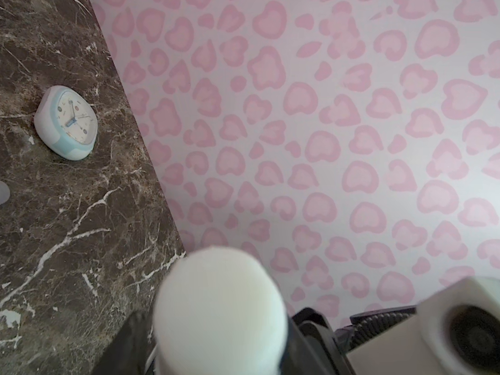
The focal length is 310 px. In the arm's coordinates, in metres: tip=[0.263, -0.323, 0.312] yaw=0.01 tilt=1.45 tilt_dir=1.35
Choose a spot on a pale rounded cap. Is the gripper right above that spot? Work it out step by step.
Pale rounded cap: pixel (207, 285)
Going straight down, the gripper lands: left of the picture
Gap right in the picture: about -0.027 m (measured in the arm's xy plane; from this camera angle, the point appears right of the landing spot)
Gap up in the picture: about -0.003 m
Picture right, in the arm's axes = (cos(yaw), sin(yaw)) = (cos(0.01), sin(0.01)) = (1.000, 0.010)
Picture up, in the arm's axes = (-sin(yaw), cos(yaw)) = (-0.010, 1.000)
Move = gap right * picture right + gap up * picture up = -0.027 * (1.000, 0.010) + (-0.003) * (-0.010, 1.000) = (-0.027, -0.003) m
Goal = tip + move = (0.263, -0.323) + (-0.027, -0.003) = (0.236, -0.326) m
Length of the move = sqrt((-0.027)^2 + (-0.003)^2) = 0.027 m
Lined up (within 0.02 m)? 0.027 >= 0.02, so no
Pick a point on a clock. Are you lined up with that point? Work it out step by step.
Clock: pixel (67, 125)
Going straight down, the gripper lands: left of the picture
Gap right in the picture: about 0.056 m
Gap up in the picture: about 0.321 m
Picture right, in the arm's axes = (cos(yaw), sin(yaw)) = (cos(0.01), sin(0.01)) = (1.000, 0.010)
Picture up, in the arm's axes = (-sin(yaw), cos(yaw)) = (-0.010, 1.000)
Move = gap right * picture right + gap up * picture up = 0.056 * (1.000, 0.010) + 0.321 * (-0.010, 1.000) = (0.053, 0.322) m
Goal = tip + move = (0.263, -0.323) + (0.053, 0.322) = (0.316, -0.001) m
Length of the move = sqrt(0.053^2 + 0.322^2) = 0.326 m
Lined up (within 0.02 m)? 0.326 >= 0.02, so no
